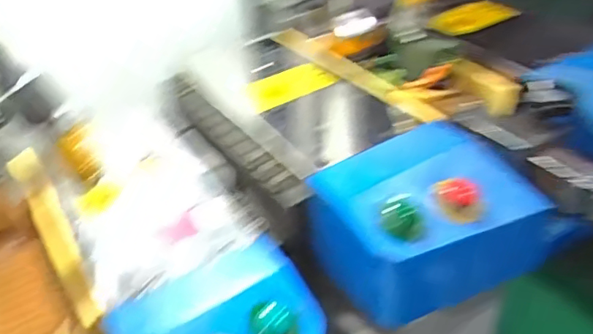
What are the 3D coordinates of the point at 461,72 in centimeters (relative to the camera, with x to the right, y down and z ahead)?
(24.6, -14.2, 86.4)

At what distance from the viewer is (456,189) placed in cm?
64.5

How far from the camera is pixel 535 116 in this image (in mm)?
736

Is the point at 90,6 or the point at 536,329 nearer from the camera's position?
the point at 90,6

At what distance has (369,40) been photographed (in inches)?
36.83

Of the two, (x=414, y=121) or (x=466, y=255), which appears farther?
(x=414, y=121)

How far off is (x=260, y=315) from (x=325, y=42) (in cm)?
56.4

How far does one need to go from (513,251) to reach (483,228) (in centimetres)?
6.8

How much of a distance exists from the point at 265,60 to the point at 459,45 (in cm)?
47.1

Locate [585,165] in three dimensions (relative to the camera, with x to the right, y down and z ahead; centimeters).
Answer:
(34.8, -0.2, 70.7)

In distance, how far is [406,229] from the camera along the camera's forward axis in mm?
615

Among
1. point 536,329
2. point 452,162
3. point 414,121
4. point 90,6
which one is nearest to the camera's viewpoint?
point 452,162

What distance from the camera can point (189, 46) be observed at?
1.238 meters

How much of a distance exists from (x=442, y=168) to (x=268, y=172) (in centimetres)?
21.2

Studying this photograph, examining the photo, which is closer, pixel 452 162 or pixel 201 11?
pixel 452 162

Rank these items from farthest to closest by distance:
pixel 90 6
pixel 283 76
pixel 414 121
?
pixel 90 6 > pixel 283 76 > pixel 414 121

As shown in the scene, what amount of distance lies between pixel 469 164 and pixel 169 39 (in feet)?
2.555

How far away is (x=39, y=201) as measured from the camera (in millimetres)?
781

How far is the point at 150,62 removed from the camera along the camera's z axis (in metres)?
1.254

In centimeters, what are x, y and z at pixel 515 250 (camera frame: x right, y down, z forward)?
(25.3, 9.7, 67.6)

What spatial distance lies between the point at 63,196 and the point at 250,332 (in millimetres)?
349

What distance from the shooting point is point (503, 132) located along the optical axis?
29.38 inches

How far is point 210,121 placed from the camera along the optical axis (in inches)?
33.49
